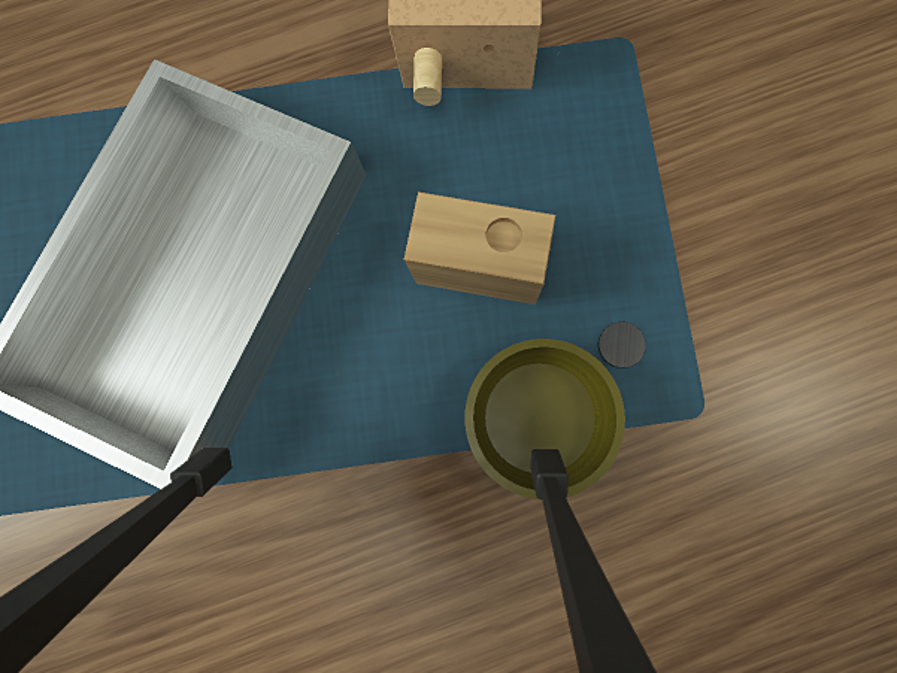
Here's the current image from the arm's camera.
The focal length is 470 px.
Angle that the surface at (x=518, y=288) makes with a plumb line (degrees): 0°
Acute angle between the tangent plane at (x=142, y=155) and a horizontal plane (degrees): 90°
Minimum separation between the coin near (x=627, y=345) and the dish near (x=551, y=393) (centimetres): 1.4cm
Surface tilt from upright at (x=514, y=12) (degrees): 90°
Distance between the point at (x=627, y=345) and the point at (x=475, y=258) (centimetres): 8.7cm
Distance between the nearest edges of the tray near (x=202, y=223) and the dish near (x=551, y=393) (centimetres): 9.6cm
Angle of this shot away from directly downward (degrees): 11°
